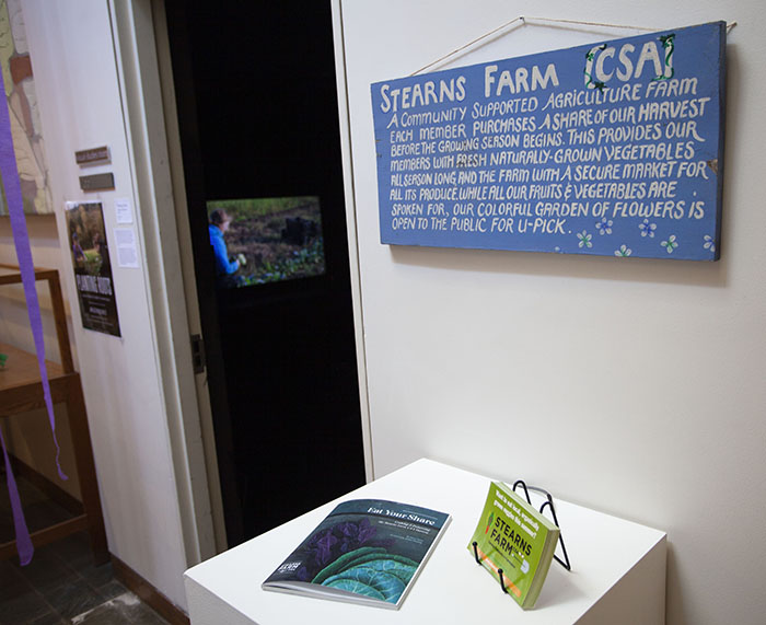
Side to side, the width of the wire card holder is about 10 centimetres.
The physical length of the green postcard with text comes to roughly 15 centimetres.
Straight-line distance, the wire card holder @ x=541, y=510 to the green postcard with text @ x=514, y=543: 8 centimetres.
